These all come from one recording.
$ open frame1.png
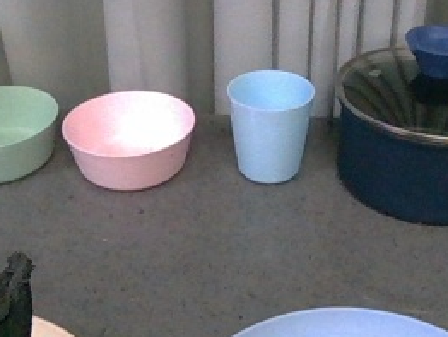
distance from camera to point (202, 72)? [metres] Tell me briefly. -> Roughly 0.724 m.
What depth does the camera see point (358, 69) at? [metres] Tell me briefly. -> I'd say 0.604 m.
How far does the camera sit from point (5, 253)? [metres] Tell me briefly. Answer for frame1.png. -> About 0.536 m from the camera.
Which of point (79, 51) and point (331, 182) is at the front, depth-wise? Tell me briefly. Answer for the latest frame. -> Point (331, 182) is the nearer one.
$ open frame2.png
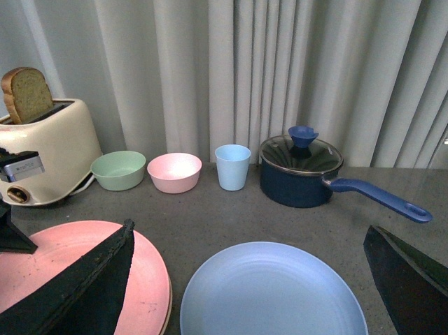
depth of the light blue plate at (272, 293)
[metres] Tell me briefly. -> Roughly 0.385 m from the viewpoint.
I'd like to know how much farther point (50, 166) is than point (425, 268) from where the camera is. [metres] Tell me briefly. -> Close to 0.442 m.
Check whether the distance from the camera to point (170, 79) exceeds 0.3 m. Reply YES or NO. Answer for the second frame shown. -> YES
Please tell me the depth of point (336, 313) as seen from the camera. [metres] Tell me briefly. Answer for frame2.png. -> Somewhere near 0.352 m.
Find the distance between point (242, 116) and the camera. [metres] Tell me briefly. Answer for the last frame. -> Roughly 0.637 m.
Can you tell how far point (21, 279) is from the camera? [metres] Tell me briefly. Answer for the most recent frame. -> Somewhere near 0.374 m.
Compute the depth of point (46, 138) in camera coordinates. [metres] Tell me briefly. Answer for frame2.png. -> Estimated at 0.504 m.
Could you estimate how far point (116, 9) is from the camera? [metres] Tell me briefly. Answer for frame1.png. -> Close to 0.655 m.
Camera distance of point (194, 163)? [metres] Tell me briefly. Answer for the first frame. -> I'd say 0.639 m.
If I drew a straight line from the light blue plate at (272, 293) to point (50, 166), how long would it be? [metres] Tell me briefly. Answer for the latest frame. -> roughly 0.451 m
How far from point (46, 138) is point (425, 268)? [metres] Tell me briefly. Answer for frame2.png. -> Somewhere around 0.579 m.
